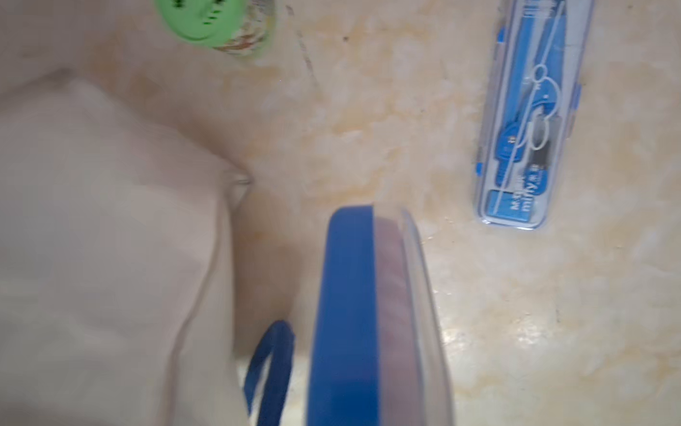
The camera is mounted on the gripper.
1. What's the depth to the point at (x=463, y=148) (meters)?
Its depth is about 0.242 meters.
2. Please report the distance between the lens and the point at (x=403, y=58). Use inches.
Roughly 9.7 inches from the viewpoint.
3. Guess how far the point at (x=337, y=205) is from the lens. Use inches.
The point at (x=337, y=205) sits about 11.0 inches away.
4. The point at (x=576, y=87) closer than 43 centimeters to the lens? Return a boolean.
True
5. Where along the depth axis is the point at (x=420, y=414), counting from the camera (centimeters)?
That's 6.2 centimeters.
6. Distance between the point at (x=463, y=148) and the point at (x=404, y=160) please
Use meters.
Roughly 0.045 meters.
